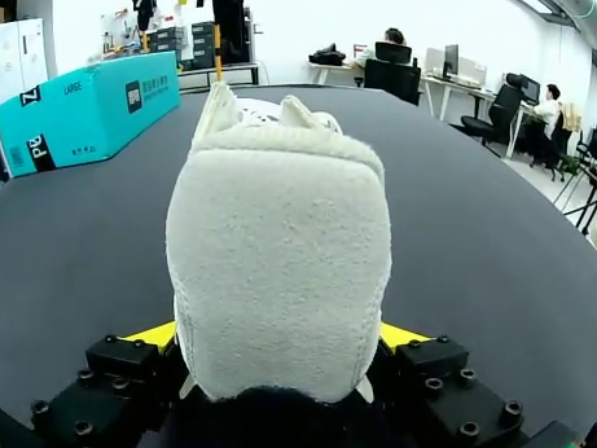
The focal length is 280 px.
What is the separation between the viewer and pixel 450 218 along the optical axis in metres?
0.24

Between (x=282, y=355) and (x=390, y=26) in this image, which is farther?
(x=390, y=26)

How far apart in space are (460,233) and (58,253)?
1.226ft

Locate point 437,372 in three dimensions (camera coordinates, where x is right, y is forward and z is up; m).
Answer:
(0.040, 0.063, -0.042)

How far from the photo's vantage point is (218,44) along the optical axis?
188.3cm

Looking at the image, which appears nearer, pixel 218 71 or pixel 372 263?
pixel 372 263

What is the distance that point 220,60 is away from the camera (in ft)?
6.62

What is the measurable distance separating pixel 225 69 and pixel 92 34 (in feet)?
6.88

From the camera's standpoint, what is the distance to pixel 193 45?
2.16 meters

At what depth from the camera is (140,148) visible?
0.38 meters

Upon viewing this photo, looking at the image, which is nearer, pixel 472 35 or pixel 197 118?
pixel 197 118

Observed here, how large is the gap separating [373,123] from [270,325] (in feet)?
1.70

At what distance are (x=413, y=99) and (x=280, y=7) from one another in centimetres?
173.8

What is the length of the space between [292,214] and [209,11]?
3326 mm

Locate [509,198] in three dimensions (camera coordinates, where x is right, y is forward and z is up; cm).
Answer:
(28.9, 29.0, 3.2)

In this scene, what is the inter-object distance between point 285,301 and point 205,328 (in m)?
0.02

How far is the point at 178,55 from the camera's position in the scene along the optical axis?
2215 millimetres

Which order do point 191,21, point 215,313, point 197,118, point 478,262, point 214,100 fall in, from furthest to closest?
point 191,21, point 197,118, point 478,262, point 214,100, point 215,313

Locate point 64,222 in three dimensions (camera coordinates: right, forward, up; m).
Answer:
(-0.250, 0.214, 0.001)

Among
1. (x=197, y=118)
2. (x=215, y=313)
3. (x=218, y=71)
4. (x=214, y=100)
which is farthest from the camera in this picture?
(x=218, y=71)

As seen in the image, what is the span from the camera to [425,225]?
0.764 ft

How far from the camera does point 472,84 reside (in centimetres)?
276.2

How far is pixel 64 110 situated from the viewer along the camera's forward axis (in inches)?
10.85
